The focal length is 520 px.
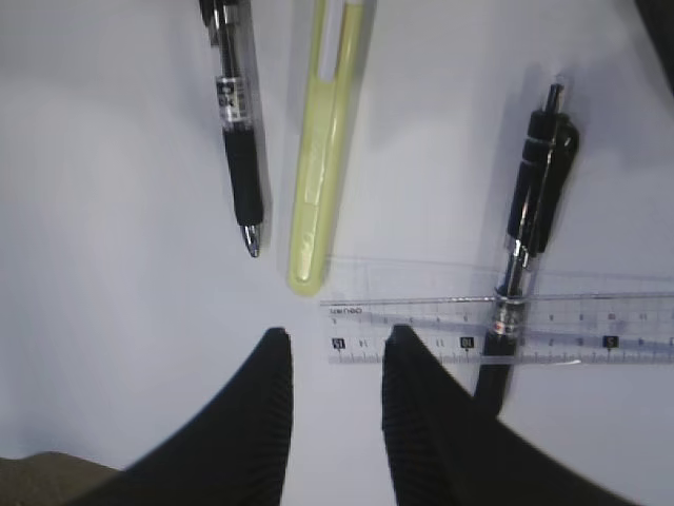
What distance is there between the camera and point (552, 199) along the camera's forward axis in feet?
0.567

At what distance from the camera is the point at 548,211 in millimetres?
175

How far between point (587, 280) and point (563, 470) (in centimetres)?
13.6

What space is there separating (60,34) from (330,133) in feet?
0.404

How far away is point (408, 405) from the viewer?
89mm

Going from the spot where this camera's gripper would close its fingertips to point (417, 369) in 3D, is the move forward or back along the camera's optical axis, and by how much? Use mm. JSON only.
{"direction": "back", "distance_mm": 26}

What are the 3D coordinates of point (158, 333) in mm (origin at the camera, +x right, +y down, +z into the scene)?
(-94, 52, 269)

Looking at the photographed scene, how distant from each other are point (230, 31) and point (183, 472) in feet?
0.508

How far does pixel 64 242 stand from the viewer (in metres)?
0.263

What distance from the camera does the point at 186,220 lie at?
23.3 cm

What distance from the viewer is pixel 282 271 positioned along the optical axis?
8.97 inches

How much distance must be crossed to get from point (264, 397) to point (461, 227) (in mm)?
127

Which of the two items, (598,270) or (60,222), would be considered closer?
(598,270)

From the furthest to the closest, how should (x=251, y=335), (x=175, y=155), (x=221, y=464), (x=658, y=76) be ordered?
(x=251, y=335) → (x=175, y=155) → (x=658, y=76) → (x=221, y=464)

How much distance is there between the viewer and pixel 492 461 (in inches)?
2.67

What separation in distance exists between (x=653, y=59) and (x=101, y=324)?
0.273 m

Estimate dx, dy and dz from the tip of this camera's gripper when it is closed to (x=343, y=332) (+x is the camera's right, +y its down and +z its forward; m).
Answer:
(0.003, 0.019, 0.110)

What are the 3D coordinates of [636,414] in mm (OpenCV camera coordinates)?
(116, 71, 203)

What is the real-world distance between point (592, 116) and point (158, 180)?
0.172 metres

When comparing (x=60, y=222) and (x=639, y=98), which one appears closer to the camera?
(x=639, y=98)

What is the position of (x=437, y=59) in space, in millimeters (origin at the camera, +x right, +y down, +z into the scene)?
(33, -57, 173)

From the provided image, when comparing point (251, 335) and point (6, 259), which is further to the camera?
point (6, 259)

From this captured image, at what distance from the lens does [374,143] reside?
0.191m

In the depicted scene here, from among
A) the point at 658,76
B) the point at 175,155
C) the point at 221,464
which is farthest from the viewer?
the point at 175,155

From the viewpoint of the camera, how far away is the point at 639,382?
19.7 cm

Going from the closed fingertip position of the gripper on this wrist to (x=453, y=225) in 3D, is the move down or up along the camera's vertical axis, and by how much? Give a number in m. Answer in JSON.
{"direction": "up", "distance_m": 0.028}

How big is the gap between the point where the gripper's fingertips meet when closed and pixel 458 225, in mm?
90
